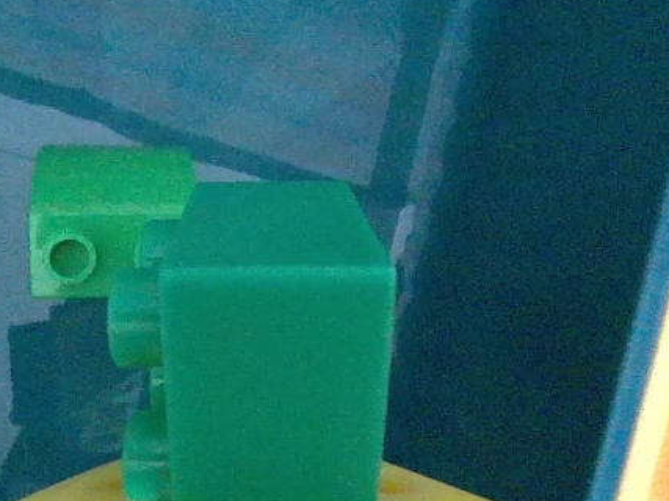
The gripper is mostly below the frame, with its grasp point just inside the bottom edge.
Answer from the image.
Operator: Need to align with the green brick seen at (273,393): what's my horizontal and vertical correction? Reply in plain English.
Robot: 0.0 inches right and 1.6 inches up, then it's aligned.
